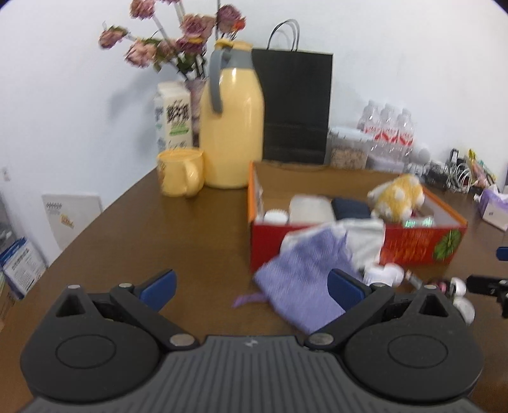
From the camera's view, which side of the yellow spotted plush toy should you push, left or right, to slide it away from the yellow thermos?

Left.

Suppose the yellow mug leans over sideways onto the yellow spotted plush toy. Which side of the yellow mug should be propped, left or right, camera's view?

Right.

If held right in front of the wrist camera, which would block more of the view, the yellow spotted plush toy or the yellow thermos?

The yellow thermos.

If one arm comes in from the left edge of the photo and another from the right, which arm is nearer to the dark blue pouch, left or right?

Right.

